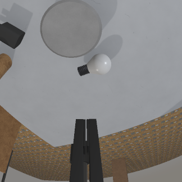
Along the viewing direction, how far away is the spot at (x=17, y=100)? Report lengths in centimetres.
27.8 cm.
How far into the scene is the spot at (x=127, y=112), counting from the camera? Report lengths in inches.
12.3 in.
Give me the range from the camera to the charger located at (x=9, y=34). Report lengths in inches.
6.0 in.
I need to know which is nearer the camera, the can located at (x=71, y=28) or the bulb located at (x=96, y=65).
The can.
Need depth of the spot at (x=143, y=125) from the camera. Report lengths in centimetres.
157.1 cm.
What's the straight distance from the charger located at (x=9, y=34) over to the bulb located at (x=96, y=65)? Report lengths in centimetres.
14.5 cm.
